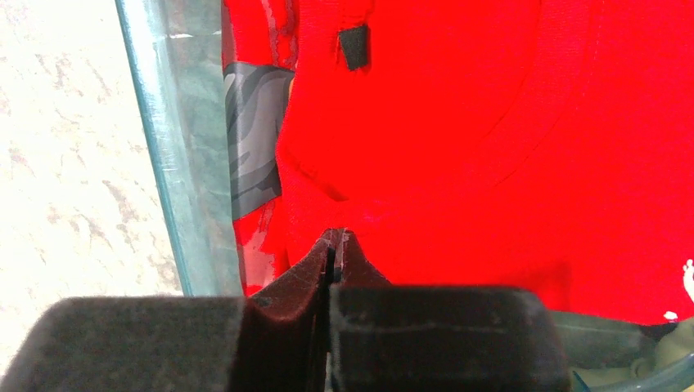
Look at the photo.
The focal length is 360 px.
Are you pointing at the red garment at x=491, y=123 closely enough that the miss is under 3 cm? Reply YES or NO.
NO

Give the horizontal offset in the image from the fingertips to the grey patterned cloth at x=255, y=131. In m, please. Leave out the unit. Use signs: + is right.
-0.034

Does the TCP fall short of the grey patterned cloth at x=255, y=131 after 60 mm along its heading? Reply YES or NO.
NO

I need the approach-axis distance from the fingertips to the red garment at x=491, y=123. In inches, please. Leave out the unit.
1.3

